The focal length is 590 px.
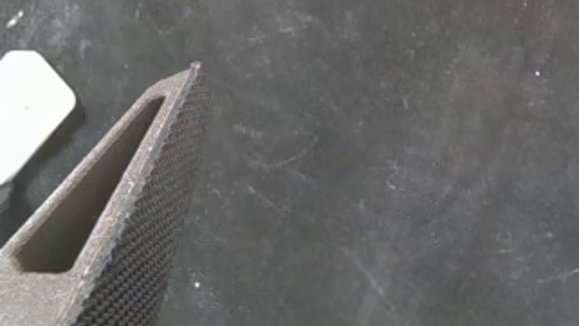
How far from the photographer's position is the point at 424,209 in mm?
247

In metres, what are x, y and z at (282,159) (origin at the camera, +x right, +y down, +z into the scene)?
(-0.002, -0.002, 0.267)

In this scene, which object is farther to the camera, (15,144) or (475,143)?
(15,144)

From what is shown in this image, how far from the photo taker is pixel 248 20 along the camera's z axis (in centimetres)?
26.3

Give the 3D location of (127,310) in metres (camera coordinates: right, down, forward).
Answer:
(-0.024, 0.023, 0.097)

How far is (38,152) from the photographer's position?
310mm

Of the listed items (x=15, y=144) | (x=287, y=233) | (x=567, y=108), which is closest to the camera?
(x=567, y=108)

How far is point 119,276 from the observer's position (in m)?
0.094

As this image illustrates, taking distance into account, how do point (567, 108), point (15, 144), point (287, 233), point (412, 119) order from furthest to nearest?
point (15, 144), point (287, 233), point (412, 119), point (567, 108)

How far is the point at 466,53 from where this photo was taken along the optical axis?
0.233m

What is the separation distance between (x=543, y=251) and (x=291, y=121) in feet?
0.398

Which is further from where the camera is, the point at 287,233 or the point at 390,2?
the point at 287,233

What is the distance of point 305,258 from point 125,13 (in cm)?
14.2

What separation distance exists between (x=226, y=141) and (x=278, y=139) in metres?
0.025

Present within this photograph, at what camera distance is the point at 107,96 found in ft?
0.961

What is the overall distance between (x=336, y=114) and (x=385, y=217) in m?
0.049

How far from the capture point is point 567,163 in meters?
0.224

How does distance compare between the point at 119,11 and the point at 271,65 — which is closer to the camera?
the point at 271,65

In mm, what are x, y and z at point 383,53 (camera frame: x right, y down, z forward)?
(40, -47, 244)

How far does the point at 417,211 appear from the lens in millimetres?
248

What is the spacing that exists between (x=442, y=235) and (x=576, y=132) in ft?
0.229

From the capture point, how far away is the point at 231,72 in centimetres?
27.0
